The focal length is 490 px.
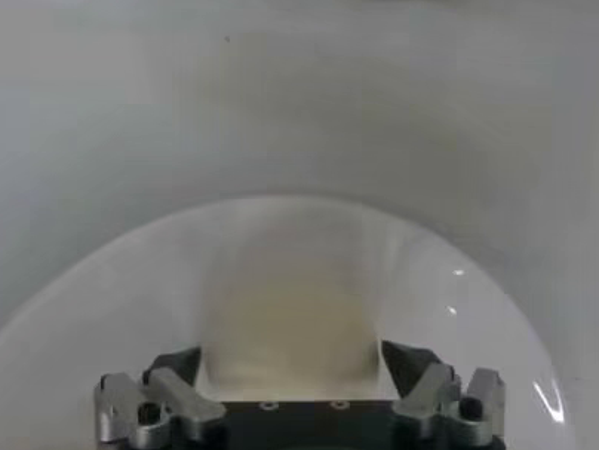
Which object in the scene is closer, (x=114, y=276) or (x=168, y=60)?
(x=114, y=276)

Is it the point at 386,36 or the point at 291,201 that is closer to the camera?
the point at 291,201

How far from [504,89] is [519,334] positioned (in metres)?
0.14

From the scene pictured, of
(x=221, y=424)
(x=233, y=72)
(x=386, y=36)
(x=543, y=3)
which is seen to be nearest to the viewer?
(x=221, y=424)

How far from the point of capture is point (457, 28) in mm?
279

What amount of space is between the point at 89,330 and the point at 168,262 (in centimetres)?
4.4

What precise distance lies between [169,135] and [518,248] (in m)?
0.20

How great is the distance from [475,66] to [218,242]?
6.96 inches

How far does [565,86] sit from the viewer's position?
0.30 m

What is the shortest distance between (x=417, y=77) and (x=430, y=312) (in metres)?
0.12

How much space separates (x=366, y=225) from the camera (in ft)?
0.76

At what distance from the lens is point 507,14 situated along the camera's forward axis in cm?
28.8

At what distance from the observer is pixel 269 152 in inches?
9.69

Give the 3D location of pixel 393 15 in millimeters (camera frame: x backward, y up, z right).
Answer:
(-269, 112, 50)

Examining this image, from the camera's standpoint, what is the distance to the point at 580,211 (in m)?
0.29

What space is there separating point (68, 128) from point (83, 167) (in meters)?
0.02

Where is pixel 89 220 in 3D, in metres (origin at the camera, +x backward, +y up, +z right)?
(-0.221, 0.002, -0.098)

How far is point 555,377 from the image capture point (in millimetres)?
254

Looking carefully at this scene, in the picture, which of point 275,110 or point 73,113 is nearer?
point 73,113

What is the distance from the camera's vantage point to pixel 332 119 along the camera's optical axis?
0.26 metres

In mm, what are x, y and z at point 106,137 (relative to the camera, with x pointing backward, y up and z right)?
(-225, 41, -91)

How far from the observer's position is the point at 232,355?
23.0cm

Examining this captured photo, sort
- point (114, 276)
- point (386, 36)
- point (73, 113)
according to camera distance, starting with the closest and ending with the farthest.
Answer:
point (114, 276), point (73, 113), point (386, 36)
